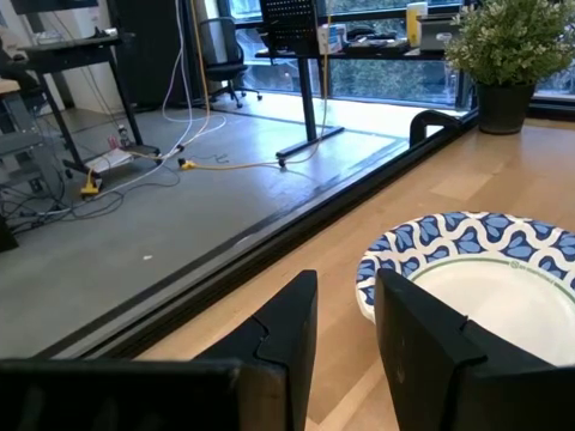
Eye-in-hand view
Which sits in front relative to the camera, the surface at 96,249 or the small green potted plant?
When the surface at 96,249 and the small green potted plant are compared by distance to the camera, the closer is the small green potted plant.
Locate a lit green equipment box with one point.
No lit green equipment box in view, so I can't say.
